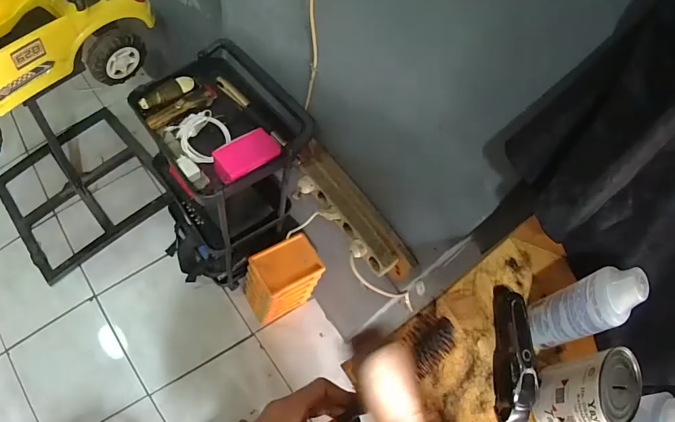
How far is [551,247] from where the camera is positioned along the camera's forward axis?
20.26 inches

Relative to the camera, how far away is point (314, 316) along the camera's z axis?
138.2cm

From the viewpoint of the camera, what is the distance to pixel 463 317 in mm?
491

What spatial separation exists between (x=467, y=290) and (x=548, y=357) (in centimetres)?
17.3

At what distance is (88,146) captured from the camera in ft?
4.97

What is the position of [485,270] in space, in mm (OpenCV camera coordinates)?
(202, 69, 533)

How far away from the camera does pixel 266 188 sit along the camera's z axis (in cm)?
111.0

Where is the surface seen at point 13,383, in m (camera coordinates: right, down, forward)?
(-1.056, 0.553, 0.980)

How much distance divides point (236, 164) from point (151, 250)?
2.209 ft

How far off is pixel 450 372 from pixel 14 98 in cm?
103.8

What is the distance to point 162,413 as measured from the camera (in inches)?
43.16

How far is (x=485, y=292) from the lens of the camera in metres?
0.51

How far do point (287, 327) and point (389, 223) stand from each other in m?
0.67

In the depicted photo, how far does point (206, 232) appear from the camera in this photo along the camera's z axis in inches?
43.37

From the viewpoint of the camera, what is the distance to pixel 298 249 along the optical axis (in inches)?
45.47

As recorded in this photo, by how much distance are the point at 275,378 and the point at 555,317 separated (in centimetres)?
104.5

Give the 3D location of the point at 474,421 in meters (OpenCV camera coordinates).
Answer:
(0.181, 0.235, 0.437)
